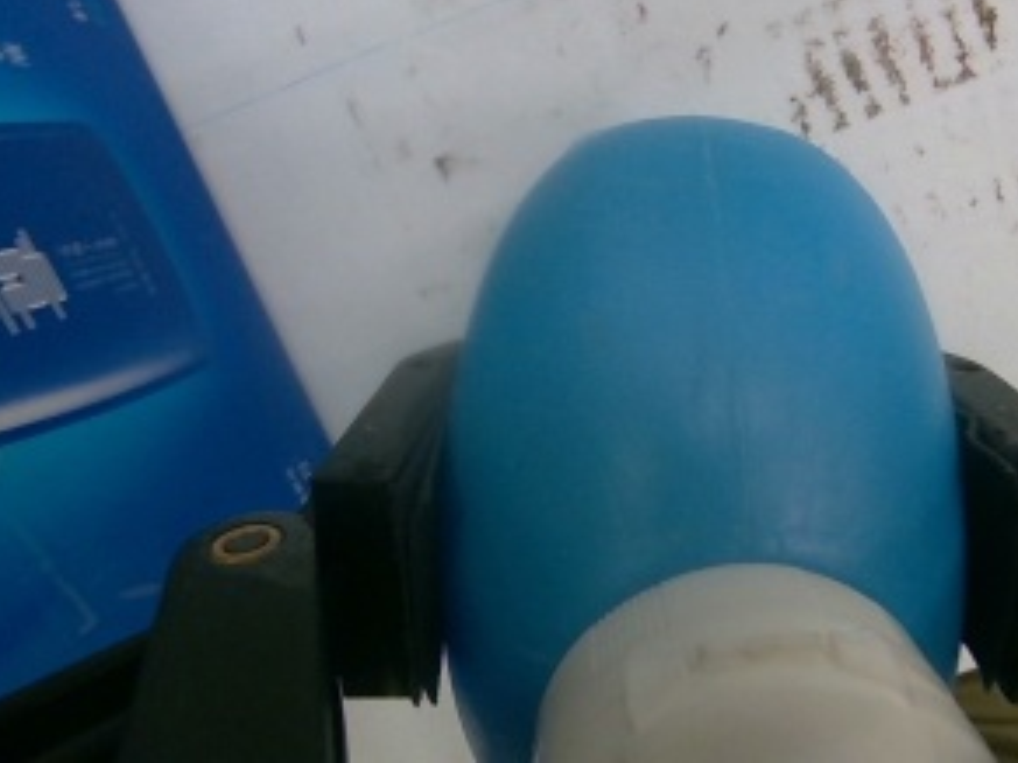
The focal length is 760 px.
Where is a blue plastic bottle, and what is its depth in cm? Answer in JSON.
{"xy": [704, 414], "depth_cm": 7.5}
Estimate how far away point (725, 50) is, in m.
0.243
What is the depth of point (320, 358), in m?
0.261
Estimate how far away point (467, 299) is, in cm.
25.9
